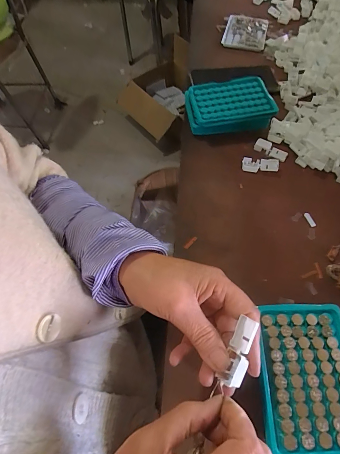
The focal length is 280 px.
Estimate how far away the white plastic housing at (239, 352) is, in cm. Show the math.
Endpoints: (249, 317), (227, 387)
True span ≈ 6.1 cm
Apparent span = √((249 - 227)² + (387 - 317)²) = 73 px
Depth = focal length × true span / apparent span = 280 × 6.1 / 73 = 23.4 cm
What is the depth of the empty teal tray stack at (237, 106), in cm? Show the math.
Endpoints: (186, 113), (273, 100)
True span ≈ 15.4 cm
Apparent span = √((273 - 186)² + (113 - 100)²) = 88 px
Depth = focal length × true span / apparent span = 280 × 15.4 / 88 = 49.0 cm
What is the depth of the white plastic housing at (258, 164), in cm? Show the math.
Endpoints: (242, 164), (278, 167)
True span ≈ 5.9 cm
Apparent span = √((278 - 242)² + (167 - 164)²) = 36 px
Depth = focal length × true span / apparent span = 280 × 5.9 / 36 = 45.9 cm
